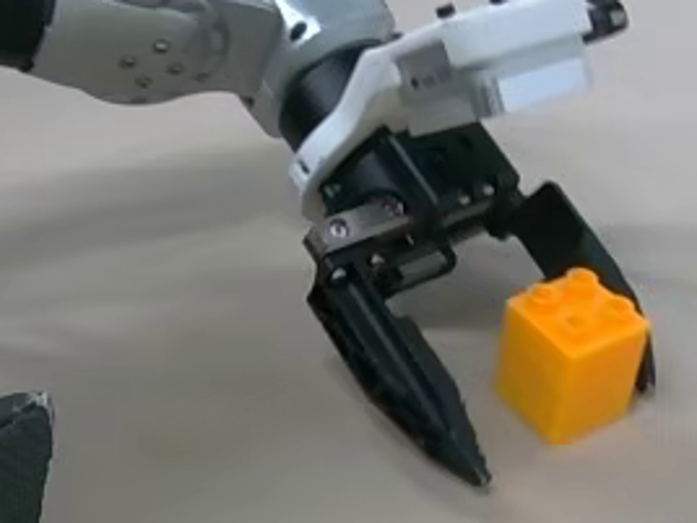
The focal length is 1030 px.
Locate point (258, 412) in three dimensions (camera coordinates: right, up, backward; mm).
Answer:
(-28, -47, -315)

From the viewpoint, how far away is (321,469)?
0.970ft

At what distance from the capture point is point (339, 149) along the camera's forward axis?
313 mm

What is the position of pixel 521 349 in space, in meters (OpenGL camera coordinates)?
(0.051, -0.027, -0.309)

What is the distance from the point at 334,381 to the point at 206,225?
100 mm

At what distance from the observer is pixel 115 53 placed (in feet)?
1.037

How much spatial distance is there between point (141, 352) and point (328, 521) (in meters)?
0.094

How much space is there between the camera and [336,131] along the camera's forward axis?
0.311 metres

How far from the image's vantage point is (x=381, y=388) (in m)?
0.301

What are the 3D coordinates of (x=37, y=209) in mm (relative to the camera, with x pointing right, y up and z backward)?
(-122, 20, -403)

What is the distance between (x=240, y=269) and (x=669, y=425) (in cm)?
15.7

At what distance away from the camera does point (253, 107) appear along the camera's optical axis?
1.169 feet

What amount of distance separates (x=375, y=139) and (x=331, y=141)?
1.3cm

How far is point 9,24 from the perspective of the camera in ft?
0.977

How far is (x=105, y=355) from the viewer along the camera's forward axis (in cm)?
33.5

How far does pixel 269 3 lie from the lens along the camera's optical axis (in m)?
0.327
